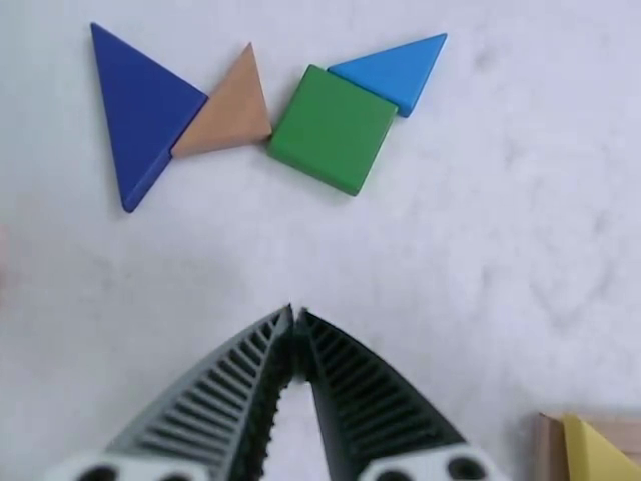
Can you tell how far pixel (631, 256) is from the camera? about 173 mm
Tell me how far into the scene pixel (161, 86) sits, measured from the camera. about 163 mm
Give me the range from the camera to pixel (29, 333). about 152 mm
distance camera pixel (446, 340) about 163 mm
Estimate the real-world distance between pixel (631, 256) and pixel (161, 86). about 186 mm
